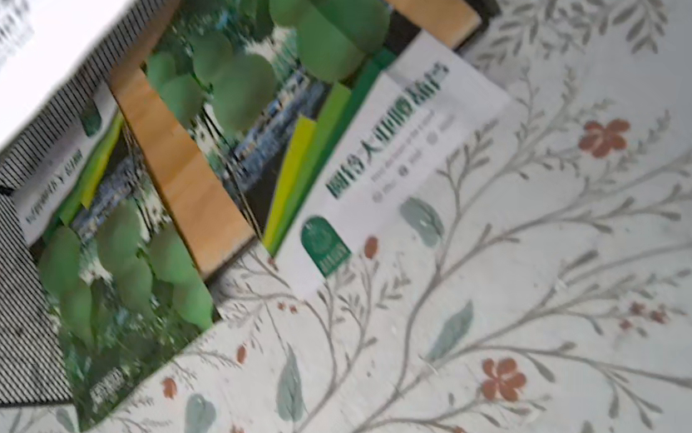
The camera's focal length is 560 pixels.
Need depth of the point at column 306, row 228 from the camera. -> about 27 centimetres
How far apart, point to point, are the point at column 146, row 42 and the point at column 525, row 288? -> about 25 centimetres
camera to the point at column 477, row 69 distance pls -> about 26 centimetres
